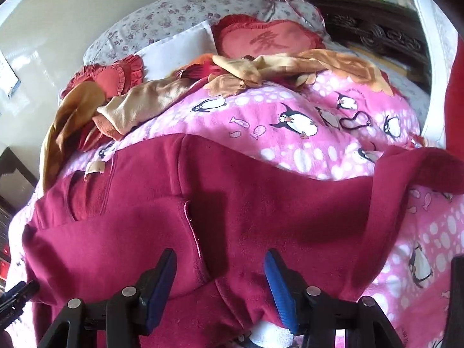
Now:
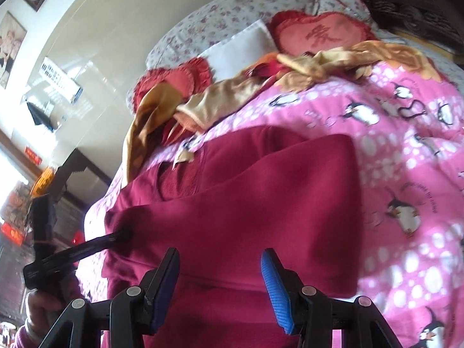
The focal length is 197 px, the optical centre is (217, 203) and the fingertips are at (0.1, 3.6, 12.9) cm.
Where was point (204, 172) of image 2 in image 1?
[112, 187]
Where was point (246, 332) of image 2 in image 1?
out of view
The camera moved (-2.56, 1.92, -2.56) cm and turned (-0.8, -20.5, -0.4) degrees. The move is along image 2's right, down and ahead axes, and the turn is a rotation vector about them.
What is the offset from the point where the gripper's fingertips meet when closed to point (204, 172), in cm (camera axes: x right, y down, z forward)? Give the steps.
Same point in image 1: (112, 187)
Lens distortion: too large to triangulate
Estimated depth: about 26.3 cm
Right of the camera = (x - centre x) * depth / focal length = (204 - 217) * 26.3 / 197 = -1.7 cm
Down from the camera = (y - centre y) * depth / focal length = (172 - 203) * 26.3 / 197 = -4.1 cm
From the fingertips = (right, down, depth) - fingertips = (-1.7, -4.1, 26.3) - (0.1, 3.6, 12.9) = (-1.8, -7.7, 13.4) cm
Would the fingertips close on that exact spot? no
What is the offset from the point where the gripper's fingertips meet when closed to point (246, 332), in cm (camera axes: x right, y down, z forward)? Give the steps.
Same point in image 1: out of view, so can't triangulate
Estimated depth: about 15.1 cm
Right of the camera: about 2.6 cm
Down from the camera: about 11.8 cm
From the fingertips = (right, down, depth) - fingertips = (2.6, 11.8, 15.1) - (0.1, 3.6, 12.9) = (2.5, 8.2, 2.2) cm
Would the fingertips close on that exact spot? no
